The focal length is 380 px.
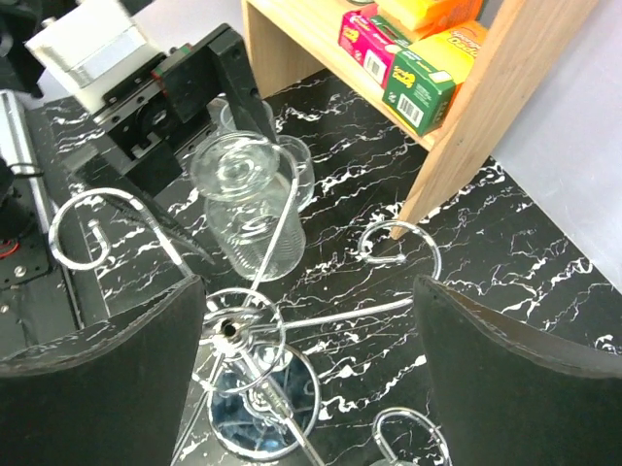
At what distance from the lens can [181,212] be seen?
2.014ft

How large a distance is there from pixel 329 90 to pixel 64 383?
78.3 centimetres

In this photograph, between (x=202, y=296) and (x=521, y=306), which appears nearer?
(x=202, y=296)

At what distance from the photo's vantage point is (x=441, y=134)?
415mm

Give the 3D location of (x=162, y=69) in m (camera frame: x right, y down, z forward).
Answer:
(-0.096, -0.106, 0.238)

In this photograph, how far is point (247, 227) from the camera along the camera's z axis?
25.9cm

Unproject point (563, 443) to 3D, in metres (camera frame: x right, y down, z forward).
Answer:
(0.043, 0.035, 0.065)

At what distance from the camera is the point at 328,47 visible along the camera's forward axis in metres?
0.50

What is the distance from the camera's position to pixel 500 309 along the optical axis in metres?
0.57

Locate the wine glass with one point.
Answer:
(251, 214)

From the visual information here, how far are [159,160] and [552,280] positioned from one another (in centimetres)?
60.1

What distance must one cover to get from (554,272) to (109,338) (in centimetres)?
67.9

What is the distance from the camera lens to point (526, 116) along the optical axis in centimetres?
61.8

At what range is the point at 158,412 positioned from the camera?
104 mm

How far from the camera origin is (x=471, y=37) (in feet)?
1.39

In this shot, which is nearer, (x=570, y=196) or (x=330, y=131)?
(x=570, y=196)

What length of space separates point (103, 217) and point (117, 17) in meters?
0.48

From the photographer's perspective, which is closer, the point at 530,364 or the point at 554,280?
the point at 530,364
